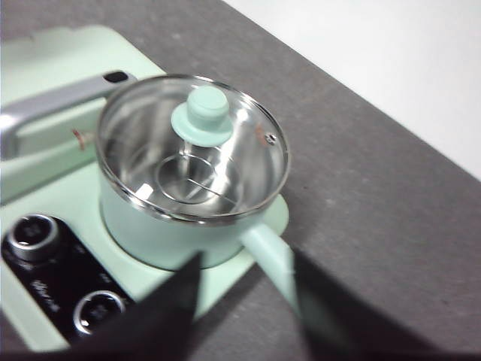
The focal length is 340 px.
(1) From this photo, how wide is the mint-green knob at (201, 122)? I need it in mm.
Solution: 43 mm.
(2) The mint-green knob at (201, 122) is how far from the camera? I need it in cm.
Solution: 24.7 cm.
